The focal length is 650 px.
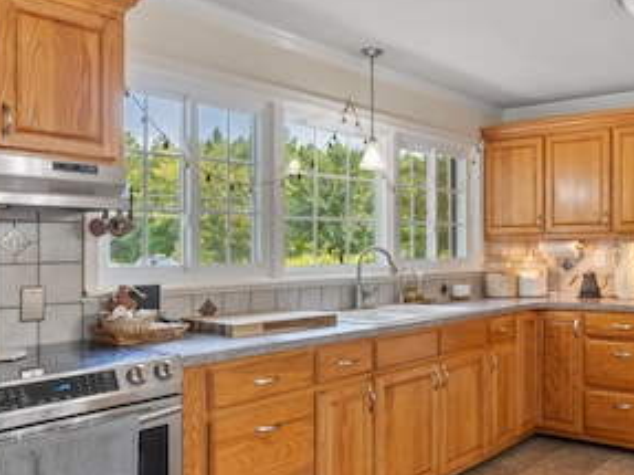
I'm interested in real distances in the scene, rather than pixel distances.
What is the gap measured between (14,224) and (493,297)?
9.66ft

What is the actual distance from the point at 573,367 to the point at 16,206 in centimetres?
298

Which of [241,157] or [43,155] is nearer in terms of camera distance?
[43,155]

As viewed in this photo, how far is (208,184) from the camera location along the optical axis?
10.5 ft

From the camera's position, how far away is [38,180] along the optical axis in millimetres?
2315

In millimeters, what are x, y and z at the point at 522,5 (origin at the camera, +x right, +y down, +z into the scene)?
(936, -1056, 2834)

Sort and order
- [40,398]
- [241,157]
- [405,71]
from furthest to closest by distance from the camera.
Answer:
[405,71], [241,157], [40,398]

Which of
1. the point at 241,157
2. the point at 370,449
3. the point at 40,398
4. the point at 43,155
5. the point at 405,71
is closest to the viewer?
the point at 40,398

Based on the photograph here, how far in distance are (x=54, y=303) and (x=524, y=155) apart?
120 inches

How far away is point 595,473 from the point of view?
3.27 m

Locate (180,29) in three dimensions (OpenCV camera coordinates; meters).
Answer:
(-0.55, -0.90, 3.04)

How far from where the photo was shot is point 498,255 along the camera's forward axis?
186 inches

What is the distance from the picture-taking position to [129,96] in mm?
2987

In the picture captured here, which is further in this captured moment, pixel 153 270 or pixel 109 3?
pixel 153 270

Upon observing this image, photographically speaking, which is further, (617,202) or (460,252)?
(460,252)

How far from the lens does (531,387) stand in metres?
3.85

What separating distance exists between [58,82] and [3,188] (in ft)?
1.28

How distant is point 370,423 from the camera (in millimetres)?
2846

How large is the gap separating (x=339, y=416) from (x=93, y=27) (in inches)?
66.6

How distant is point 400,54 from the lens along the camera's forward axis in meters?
3.66

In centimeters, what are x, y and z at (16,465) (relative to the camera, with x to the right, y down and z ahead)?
(-73, 58, 187)

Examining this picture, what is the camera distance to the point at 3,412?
6.20ft

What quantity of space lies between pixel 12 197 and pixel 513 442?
288 centimetres
